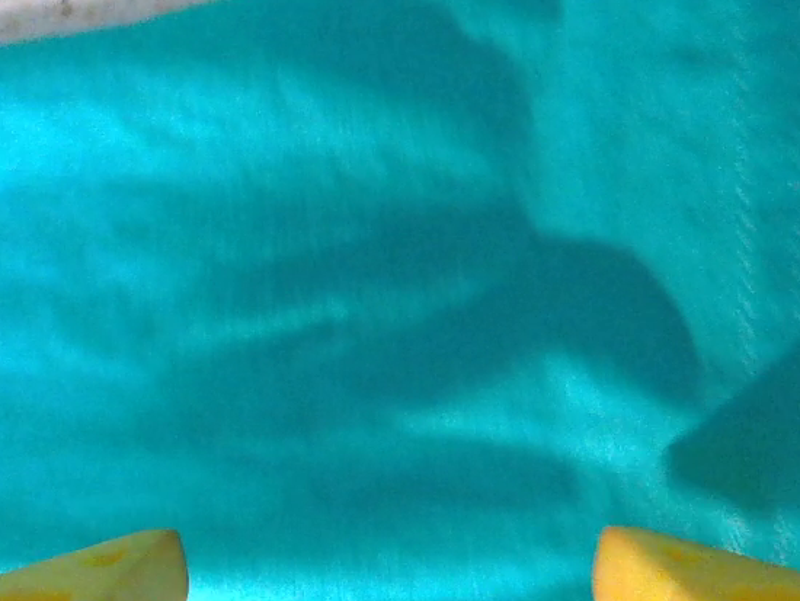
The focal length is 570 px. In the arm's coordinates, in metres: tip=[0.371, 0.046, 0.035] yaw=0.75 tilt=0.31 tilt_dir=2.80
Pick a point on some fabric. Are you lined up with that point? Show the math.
Fabric: at (364, 290)
Spot straight below the gripper: (399, 516)
Gap right in the image ≈ -0.006 m
Gap up in the image ≈ 0.042 m
Image right, in the arm's axes = (cos(yaw), sin(yaw)) = (cos(0.75), sin(0.75)) = (0.732, 0.682)
Image up, in the arm's axes = (-sin(yaw), cos(yaw)) = (-0.682, 0.732)
Move = gap right * image right + gap up * image up = -0.006 * (0.732, 0.682) + 0.042 * (-0.682, 0.732) = (-0.033, 0.027) m
Goal = tip + move = (0.371, 0.046) + (-0.033, 0.027) = (0.338, 0.073) m
Length of the move = sqrt((-0.033)^2 + 0.027^2) = 0.043 m
Lined up (within 0.02 m)? 0.043 >= 0.02, so no
